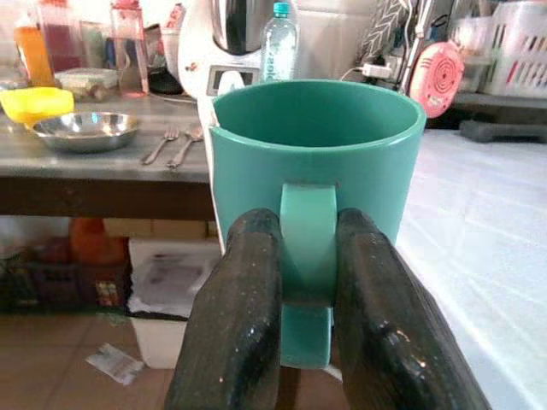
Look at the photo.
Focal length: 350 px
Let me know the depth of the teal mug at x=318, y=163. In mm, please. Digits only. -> 92
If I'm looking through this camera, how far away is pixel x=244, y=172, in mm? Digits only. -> 102
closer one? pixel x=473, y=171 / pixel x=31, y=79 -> pixel x=473, y=171
